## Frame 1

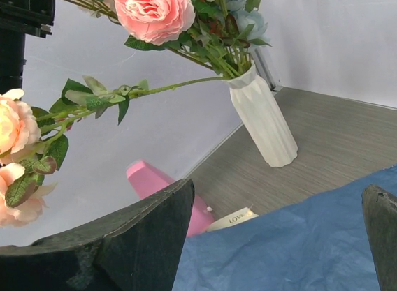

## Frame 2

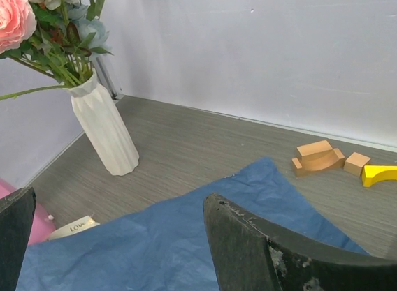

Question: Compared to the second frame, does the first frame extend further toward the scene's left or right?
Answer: left

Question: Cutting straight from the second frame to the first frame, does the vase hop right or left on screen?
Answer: right

